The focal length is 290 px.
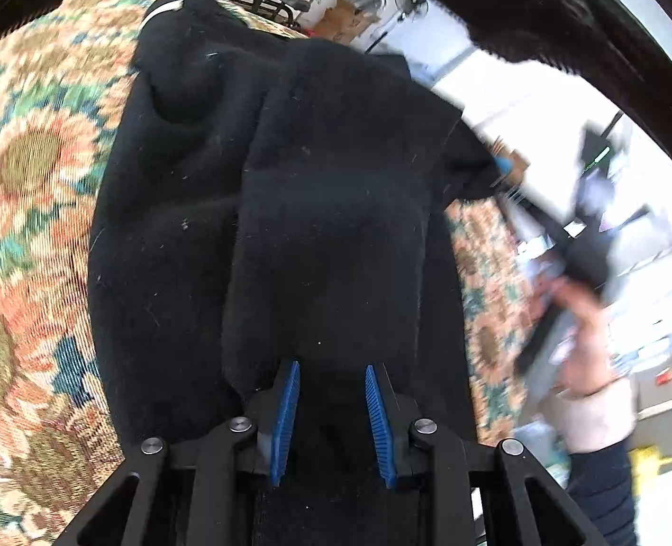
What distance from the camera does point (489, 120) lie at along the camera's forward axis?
283.9 centimetres

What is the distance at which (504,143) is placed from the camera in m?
2.817

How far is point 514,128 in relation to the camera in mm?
2657

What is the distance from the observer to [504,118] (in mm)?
2706

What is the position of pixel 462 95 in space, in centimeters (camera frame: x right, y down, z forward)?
(159.0, -226.0, 294.6)

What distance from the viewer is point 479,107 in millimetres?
2858

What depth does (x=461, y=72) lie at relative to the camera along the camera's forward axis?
2.841 metres

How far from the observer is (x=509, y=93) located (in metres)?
2.530

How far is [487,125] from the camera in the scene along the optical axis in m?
2.887

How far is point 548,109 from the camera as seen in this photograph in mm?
2267
